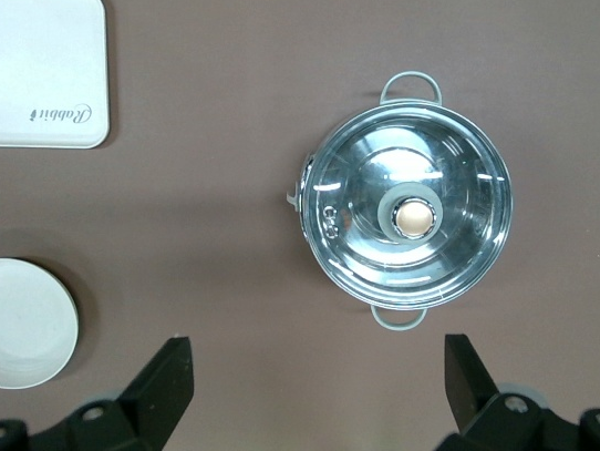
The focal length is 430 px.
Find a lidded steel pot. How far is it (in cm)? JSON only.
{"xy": [407, 214], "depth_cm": 44.1}
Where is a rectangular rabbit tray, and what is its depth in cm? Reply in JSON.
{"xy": [41, 63], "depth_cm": 59.3}
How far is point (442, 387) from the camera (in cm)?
65.9
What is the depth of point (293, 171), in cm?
61.7
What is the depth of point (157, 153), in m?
0.613
